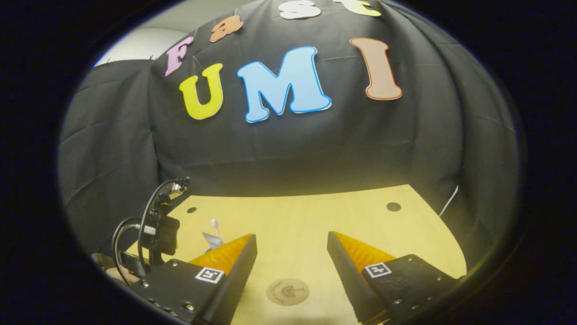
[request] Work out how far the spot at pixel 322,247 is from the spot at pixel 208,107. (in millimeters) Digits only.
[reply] 795
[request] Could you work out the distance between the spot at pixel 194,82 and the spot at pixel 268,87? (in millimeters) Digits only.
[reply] 449
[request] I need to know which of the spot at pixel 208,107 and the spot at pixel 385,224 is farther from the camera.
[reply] spot at pixel 208,107
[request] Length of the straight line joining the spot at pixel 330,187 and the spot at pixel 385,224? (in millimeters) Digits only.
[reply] 297
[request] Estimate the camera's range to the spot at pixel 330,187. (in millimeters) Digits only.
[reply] 626
